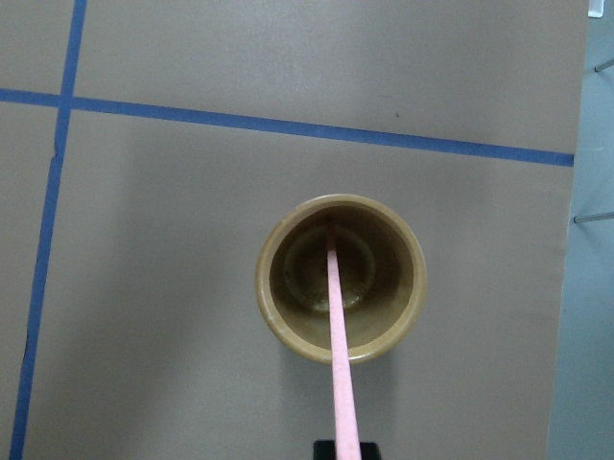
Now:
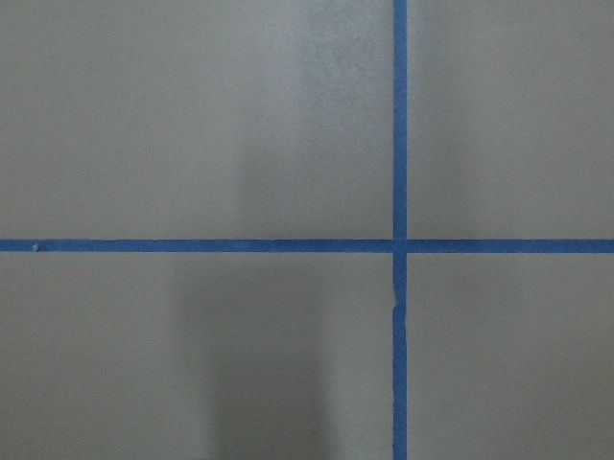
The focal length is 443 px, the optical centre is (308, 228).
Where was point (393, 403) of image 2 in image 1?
[38, 247]
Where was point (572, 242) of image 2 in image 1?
[221, 117]
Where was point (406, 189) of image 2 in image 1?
[80, 50]
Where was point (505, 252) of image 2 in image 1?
[160, 119]
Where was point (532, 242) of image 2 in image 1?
[186, 113]
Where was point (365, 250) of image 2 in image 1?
[33, 103]
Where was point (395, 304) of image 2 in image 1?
[54, 156]
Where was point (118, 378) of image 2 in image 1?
out of view
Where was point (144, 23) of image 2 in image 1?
out of view
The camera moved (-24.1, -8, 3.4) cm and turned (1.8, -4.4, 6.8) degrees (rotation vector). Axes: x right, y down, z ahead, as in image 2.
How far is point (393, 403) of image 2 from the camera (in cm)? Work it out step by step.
Same point in image 1: (38, 247)
Lens distortion: small
Corrected for the turn = (38, 247) rotated by (-1.8, 4.4, -6.8) degrees = (87, 289)
Disparity in x = 87 - 393 = -306 px
Pixels from centre = 87 - 308 = -221 px
Depth = (focal length · move right - pixels from centre · move ahead) / disparity = (443 · (-24.1) - (-221) · 3.4) / (-306) = (-10676.3 - (-751.4)) / (-306) = -9924.9 / (-306) = 32.4 cm
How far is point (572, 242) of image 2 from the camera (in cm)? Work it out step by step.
Same point in image 1: (221, 117)
Lens distortion: small
Corrected for the turn = (221, 117) rotated by (-1.8, 4.4, -6.8) degrees = (245, 142)
Disparity in x = 245 - 572 = -327 px
Pixels from centre = 245 - 308 = -63 px
Depth = (focal length · move right - pixels from centre · move ahead) / disparity = (443 · (-24.1) - (-63) · 3.4) / (-327) = (-10676.3 - (-214.2)) / (-327) = -10462.1 / (-327) = 32.0 cm
